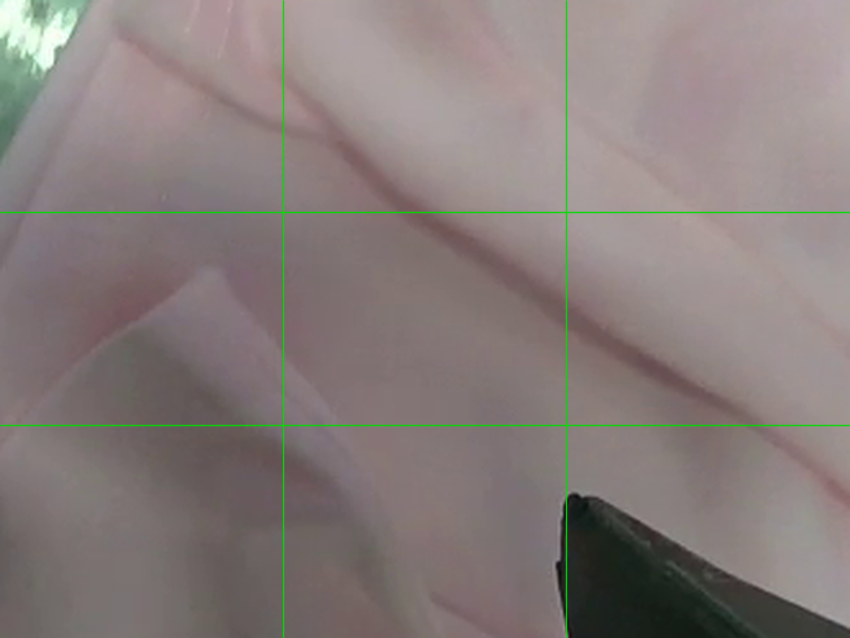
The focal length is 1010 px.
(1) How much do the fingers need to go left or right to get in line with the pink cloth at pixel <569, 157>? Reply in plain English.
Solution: It's 4.9 cm to the right.
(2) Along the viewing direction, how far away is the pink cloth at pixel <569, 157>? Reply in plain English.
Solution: It's about 16.8 cm away.
